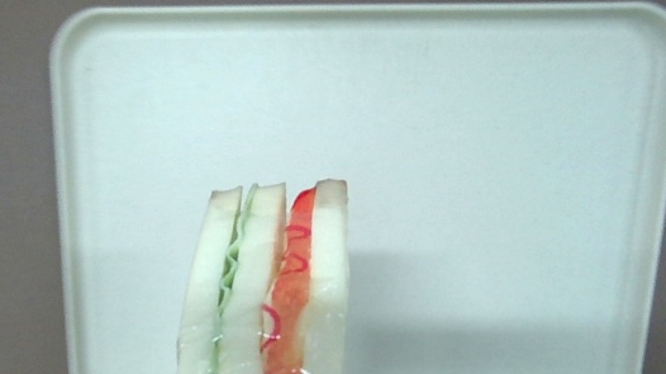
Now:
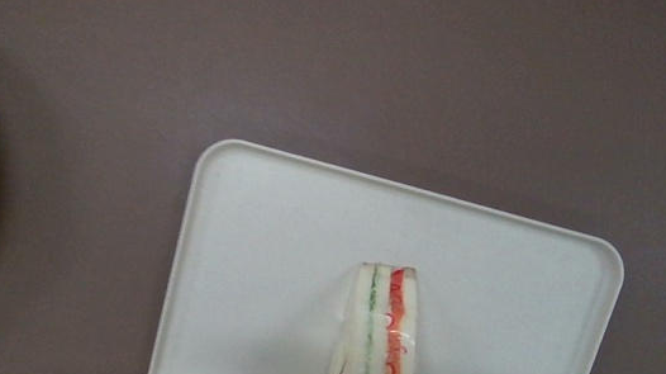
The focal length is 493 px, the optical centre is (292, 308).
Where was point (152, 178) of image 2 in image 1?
[8, 98]
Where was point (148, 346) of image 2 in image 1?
[66, 320]
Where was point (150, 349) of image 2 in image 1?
[68, 323]
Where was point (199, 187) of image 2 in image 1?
[68, 92]
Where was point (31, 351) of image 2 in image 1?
out of view
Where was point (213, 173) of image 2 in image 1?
[80, 68]
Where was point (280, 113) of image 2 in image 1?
out of view
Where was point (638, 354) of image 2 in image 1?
out of view
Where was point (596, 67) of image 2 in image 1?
out of view
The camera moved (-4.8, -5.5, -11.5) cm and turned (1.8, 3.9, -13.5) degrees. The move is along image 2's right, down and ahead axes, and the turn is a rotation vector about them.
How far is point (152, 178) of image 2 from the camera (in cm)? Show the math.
Same point in image 1: (8, 98)
Lens distortion: small
Corrected for the turn = (8, 98) rotated by (-1.8, -3.9, 13.5) degrees = (24, 43)
Shift in y = 43 - 178 = -135 px
Pixels from centre = 43 - 308 = -265 px
Depth = (focal length · move down - pixels from centre · move ahead) / shift = (493 · (-5.5) - (-265) · (-11.5)) / (-135) = (-2711.5 - 3047.5) / (-135) = -5759 / (-135) = 42.7 cm
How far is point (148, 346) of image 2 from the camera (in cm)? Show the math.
Same point in image 1: (66, 320)
Lens distortion: small
Corrected for the turn = (66, 320) rotated by (-1.8, -3.9, 13.5) degrees = (26, 277)
Shift in x = 26 - 148 = -122 px
Pixels from centre = 26 - 292 = -266 px
Depth = (focal length · move right - pixels from centre · move ahead) / shift = (493 · (-4.8) - (-266) · (-11.5)) / (-122) = (-2366.4 - 3059) / (-122) = -5425.4 / (-122) = 44.5 cm
